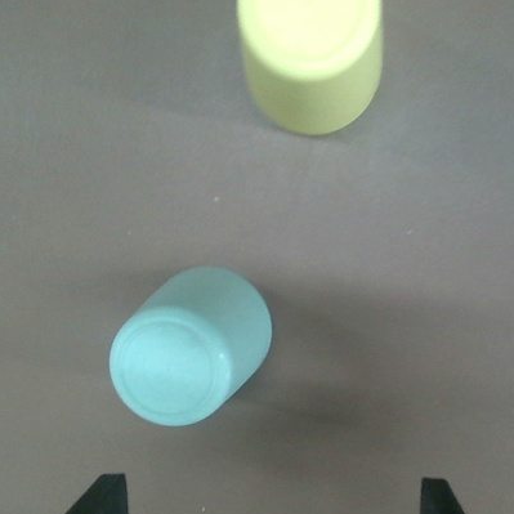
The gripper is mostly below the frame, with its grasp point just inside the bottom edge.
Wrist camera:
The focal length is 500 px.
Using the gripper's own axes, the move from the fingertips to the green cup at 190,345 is 41 millimetres left, 38 millimetres up and 55 millimetres forward.
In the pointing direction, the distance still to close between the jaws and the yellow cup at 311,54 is 50 millimetres.
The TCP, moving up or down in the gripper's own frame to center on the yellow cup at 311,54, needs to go 155 millimetres up.
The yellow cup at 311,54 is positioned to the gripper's right.
